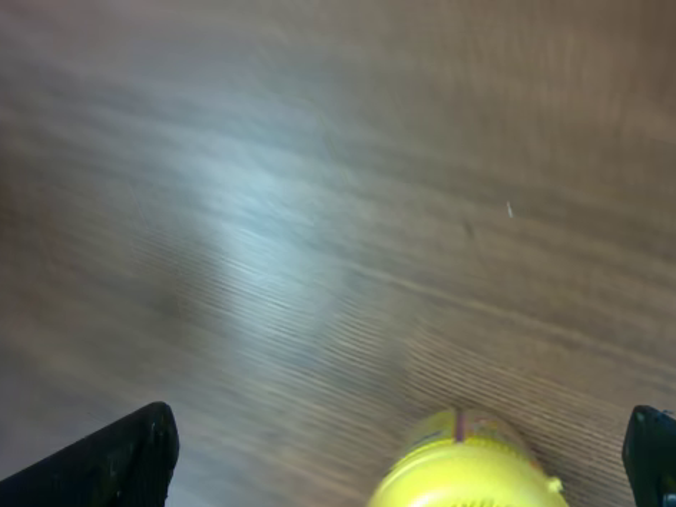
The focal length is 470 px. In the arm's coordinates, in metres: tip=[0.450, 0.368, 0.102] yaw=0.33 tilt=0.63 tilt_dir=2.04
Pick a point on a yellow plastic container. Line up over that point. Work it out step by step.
Yellow plastic container: pixel (467, 471)
Going straight down, the gripper lands at: (427, 386)
Offset right in the picture ≈ 0.015 m
Offset up in the picture ≈ -0.012 m
Picture right, in the arm's axes = (cos(yaw), sin(yaw)) = (cos(0.33), sin(0.33)) = (0.946, 0.324)
Picture up, in the arm's axes = (-sin(yaw), cos(yaw)) = (-0.324, 0.946)
Move = offset right × picture right + offset up × picture up = 0.015 × (0.946, 0.324) + (-0.012) × (-0.324, 0.946) = (0.018, -0.006) m
Target = tip + move = (0.450, 0.368) + (0.018, -0.006) = (0.468, 0.362) m
Length of the move = √(0.018² + (-0.006)²) = 0.019 m
Lined up before the move (within 0.02 m)? 0.019 < 0.02, so yes
